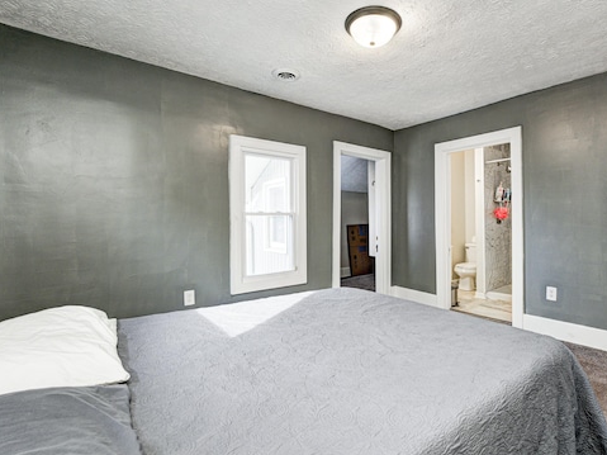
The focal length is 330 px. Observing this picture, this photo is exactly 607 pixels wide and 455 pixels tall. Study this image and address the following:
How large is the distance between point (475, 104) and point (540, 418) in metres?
3.31

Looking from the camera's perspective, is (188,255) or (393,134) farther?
(393,134)

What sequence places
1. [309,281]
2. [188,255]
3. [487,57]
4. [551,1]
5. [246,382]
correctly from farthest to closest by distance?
1. [309,281]
2. [188,255]
3. [487,57]
4. [551,1]
5. [246,382]

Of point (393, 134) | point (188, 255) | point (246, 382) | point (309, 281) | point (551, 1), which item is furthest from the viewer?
point (393, 134)

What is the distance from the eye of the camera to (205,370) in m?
1.28

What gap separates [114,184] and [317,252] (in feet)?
6.67

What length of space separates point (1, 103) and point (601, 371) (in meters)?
4.58

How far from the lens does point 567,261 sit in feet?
9.58

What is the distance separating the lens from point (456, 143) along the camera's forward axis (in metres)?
3.83

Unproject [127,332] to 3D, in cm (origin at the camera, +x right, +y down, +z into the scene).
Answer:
(-86, 52, 179)

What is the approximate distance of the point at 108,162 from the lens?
8.79 ft

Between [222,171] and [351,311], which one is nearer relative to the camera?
[351,311]

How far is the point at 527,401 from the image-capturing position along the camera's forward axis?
1.07 m

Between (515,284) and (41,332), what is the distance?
3.75m

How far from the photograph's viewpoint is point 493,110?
3455mm

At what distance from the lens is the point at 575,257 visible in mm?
2863

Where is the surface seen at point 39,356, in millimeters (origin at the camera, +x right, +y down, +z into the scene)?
(-790, 391, 1125)

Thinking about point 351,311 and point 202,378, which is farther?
point 351,311

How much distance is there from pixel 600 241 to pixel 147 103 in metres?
4.05

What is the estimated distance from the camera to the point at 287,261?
3.71 meters

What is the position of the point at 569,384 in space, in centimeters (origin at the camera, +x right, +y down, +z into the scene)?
(109, 64, 127)

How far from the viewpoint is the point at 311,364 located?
129cm

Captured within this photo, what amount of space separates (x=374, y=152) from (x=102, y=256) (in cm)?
321
